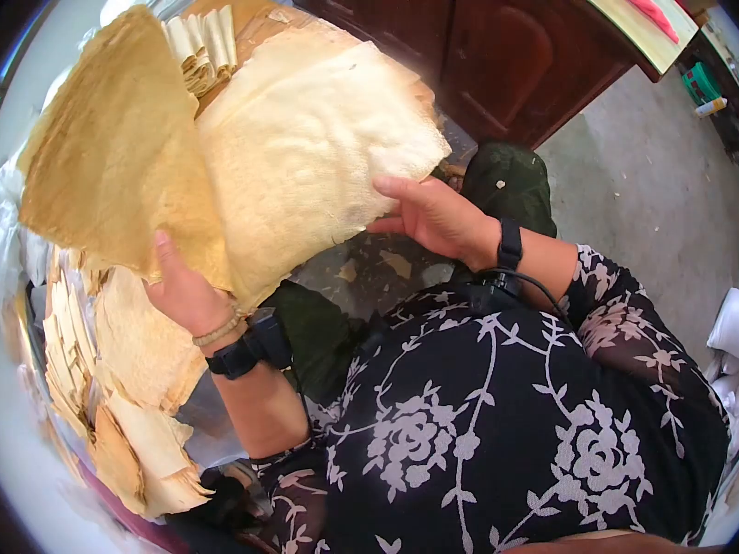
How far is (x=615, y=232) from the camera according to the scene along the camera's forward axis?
81.5cm

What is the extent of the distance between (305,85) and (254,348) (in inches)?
14.38

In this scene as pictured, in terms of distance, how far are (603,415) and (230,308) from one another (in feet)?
1.189

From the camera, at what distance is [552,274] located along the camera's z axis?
10.35 inches

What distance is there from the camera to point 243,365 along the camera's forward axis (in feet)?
0.943

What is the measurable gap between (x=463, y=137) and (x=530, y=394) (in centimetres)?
79.5

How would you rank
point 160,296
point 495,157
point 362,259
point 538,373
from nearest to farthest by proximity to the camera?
point 538,373 → point 160,296 → point 495,157 → point 362,259

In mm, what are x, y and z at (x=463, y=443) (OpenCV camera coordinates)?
(66, 121, 171)

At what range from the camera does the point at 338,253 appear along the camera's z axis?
885 mm

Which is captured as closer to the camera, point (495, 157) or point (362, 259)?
point (495, 157)

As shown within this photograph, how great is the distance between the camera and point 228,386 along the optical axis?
279mm

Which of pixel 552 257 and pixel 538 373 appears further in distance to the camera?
pixel 552 257

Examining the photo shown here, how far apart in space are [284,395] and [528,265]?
316 mm

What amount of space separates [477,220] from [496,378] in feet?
0.530

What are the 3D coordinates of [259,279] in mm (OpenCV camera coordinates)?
(-148, 3, 364)

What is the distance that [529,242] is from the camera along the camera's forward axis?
26.9 cm

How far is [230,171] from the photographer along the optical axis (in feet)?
1.187

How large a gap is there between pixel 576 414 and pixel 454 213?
8.53 inches

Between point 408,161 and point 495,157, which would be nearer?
point 408,161

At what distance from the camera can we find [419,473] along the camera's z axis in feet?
0.548

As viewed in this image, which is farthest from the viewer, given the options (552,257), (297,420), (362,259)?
(362,259)

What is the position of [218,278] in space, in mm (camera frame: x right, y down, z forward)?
(-183, 1, 309)

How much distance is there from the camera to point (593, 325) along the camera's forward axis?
0.762 feet
